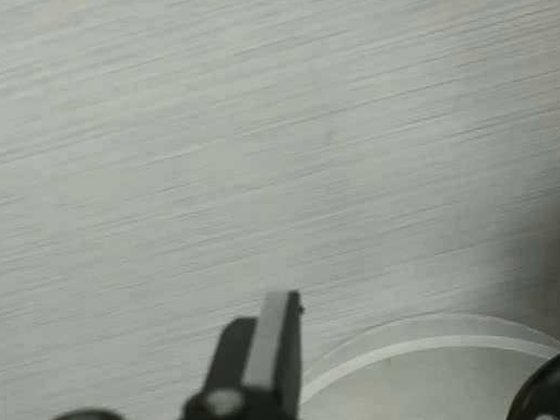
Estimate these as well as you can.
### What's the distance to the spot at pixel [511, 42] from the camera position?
Looks like 39.6 cm.

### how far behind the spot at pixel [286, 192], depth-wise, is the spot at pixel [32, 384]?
Depth difference is 6.6 cm.

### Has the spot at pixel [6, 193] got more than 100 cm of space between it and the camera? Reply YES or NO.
NO

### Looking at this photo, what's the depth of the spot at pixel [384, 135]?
Approximately 42.0 cm.

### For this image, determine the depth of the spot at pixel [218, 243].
It's 45.3 cm away.

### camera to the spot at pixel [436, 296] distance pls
45.1 cm from the camera.

